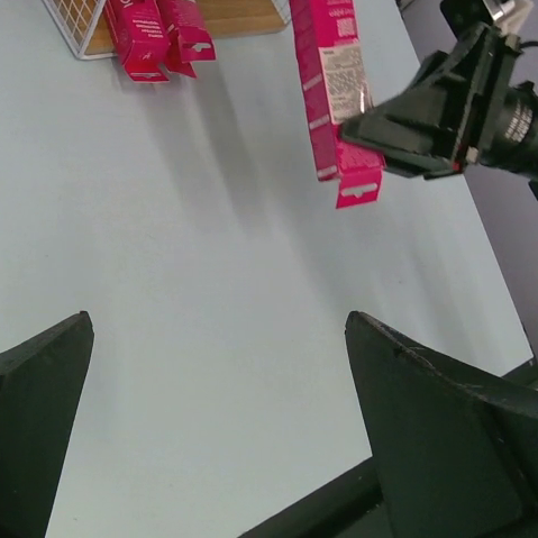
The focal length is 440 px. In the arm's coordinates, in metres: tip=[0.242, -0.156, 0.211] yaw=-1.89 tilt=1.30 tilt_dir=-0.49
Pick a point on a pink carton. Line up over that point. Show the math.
Pink carton: at (335, 85)
Spot straight below the gripper: (73, 386)
Gap right in the picture ≈ 0.122 m
Gap up in the picture ≈ 0.199 m
Picture right, in the arm's axes = (cos(yaw), sin(yaw)) = (cos(-1.89), sin(-1.89)) = (-0.314, -0.949)
Picture up, in the arm's axes = (-sin(yaw), cos(yaw)) = (0.949, -0.314)
Move = gap right × picture right + gap up × picture up = 0.122 × (-0.314, -0.949) + 0.199 × (0.949, -0.314) = (0.151, -0.178) m
Target = tip + move = (0.242, -0.156) + (0.151, -0.178) = (0.393, -0.334) m
Distance to move = √(0.151² + (-0.178)²) = 0.233 m
Lined up before moving (within 0.02 m)? 0.233 ≥ 0.02, so no
